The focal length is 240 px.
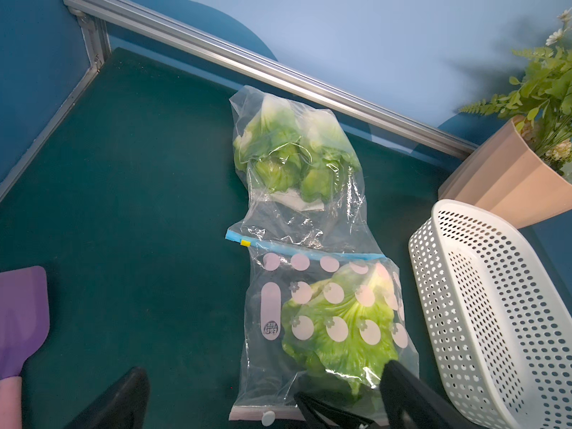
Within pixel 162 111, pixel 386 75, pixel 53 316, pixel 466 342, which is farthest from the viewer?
pixel 386 75

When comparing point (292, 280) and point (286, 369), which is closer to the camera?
point (286, 369)

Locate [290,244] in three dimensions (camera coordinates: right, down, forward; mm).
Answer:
(5, 42, 342)

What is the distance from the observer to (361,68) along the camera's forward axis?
1.743ft

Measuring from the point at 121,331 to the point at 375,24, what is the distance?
60.2 centimetres

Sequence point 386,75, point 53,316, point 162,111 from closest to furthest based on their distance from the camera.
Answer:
point 53,316 → point 162,111 → point 386,75

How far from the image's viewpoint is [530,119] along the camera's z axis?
484mm

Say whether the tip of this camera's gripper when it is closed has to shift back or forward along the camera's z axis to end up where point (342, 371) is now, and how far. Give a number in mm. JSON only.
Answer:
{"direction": "forward", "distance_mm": 165}

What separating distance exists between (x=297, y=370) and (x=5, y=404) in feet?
0.909

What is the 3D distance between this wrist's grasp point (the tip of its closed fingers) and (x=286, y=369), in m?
0.215

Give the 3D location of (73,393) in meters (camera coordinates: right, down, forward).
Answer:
(-0.208, 0.163, 0.203)

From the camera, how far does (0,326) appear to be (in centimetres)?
20.1

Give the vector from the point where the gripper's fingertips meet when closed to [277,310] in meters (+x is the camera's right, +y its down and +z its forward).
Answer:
(-0.002, 0.056, 0.203)

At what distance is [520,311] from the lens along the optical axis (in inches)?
18.45

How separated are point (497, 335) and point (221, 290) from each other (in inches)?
19.76

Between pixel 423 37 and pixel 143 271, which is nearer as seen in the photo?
pixel 143 271

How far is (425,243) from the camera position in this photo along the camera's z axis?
1.417ft

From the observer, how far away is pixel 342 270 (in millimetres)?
327

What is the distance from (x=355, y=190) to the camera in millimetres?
402

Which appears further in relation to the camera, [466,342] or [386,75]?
[386,75]

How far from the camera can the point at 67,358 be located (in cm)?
21.3

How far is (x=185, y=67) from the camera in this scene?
500mm

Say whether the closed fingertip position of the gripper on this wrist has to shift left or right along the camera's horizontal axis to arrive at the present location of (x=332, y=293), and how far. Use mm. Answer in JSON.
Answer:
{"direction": "right", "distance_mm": 66}

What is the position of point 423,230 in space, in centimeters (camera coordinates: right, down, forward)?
(23.6, 2.9, 44.4)

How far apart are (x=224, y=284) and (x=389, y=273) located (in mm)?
232

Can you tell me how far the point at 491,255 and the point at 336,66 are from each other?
47.3 centimetres

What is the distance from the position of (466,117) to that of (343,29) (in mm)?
348
